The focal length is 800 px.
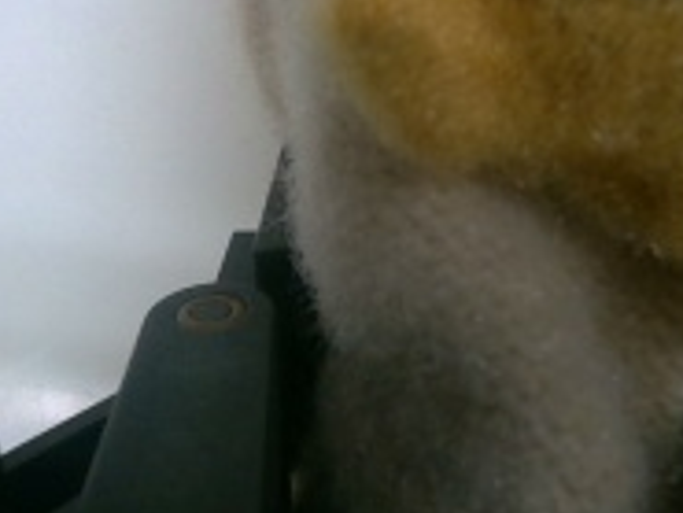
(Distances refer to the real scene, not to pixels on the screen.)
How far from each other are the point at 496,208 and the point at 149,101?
9.0 cm

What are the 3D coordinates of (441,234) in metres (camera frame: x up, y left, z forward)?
(0.002, -0.008, 0.063)

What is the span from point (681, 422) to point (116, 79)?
4.15 inches

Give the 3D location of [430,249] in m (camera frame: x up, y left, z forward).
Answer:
(0.001, -0.007, 0.064)

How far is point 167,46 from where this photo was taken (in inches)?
5.38

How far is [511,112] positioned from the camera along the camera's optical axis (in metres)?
0.06

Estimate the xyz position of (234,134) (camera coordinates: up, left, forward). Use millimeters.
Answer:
(21, 18, 141)

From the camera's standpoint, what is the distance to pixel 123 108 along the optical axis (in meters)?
0.14

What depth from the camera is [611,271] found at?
0.210 ft

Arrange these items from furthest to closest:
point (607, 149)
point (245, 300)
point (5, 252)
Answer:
1. point (5, 252)
2. point (245, 300)
3. point (607, 149)

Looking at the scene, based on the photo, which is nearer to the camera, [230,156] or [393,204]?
[393,204]

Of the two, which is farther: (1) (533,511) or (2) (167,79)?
(2) (167,79)

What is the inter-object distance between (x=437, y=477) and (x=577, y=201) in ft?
0.09

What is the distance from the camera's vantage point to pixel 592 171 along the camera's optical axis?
61 mm

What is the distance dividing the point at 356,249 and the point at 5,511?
0.03 m

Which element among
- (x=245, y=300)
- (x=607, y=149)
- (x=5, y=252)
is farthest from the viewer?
(x=5, y=252)

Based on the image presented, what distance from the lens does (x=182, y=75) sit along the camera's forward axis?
13.8 centimetres

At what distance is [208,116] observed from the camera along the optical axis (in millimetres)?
139

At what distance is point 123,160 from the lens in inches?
5.42

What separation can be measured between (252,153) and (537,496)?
0.09 metres

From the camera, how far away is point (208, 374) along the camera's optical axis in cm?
7.1

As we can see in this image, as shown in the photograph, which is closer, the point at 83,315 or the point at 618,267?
the point at 618,267
